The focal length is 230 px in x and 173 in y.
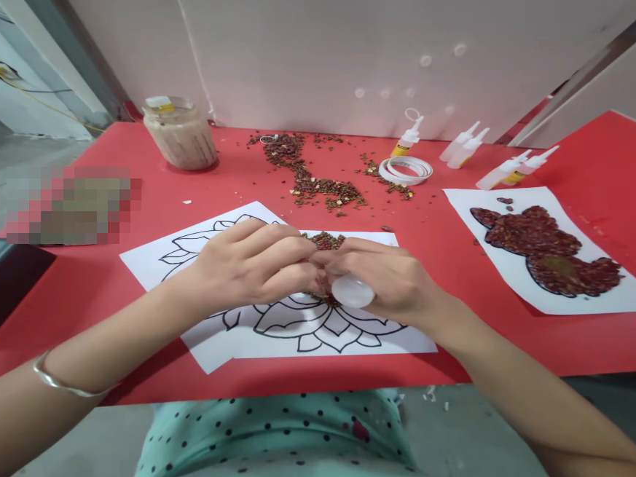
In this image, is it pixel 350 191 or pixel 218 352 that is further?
pixel 350 191

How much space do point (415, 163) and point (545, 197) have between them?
258 millimetres

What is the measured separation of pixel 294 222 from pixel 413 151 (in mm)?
398

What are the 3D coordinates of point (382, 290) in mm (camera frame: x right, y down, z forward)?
(41, 44, 150)

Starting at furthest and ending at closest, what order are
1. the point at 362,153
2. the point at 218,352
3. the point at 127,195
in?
the point at 362,153 → the point at 127,195 → the point at 218,352

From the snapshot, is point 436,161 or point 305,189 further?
point 436,161

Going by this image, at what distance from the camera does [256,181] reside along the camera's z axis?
0.390 m

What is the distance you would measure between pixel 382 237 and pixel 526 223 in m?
0.264

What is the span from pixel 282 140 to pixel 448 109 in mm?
356

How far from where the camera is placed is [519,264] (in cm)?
35.0

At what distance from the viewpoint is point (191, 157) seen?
34.7 cm

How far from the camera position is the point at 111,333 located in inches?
6.24

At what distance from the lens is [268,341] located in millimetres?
231

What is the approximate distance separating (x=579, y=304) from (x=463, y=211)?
0.219m

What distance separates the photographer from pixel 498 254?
35.6 cm

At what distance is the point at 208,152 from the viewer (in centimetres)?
36.2

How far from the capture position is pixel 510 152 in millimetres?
579

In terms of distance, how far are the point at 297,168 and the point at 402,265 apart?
348 mm

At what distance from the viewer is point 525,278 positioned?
336 millimetres

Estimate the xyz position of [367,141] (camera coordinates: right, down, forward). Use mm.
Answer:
(112, -293, 529)

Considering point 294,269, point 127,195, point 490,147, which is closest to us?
point 294,269

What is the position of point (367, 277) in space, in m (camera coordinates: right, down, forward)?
(0.031, 0.033, 0.147)

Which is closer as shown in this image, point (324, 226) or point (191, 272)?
point (191, 272)
